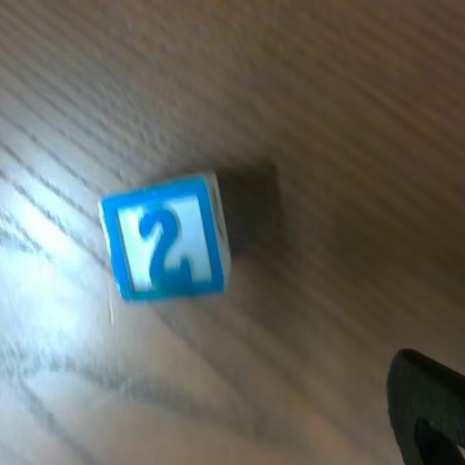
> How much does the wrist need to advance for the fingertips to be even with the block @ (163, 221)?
I'd say 2.7 centimetres.
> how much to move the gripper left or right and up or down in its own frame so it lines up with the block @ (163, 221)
You'd move 0.4 centimetres to the left and 2.9 centimetres up.
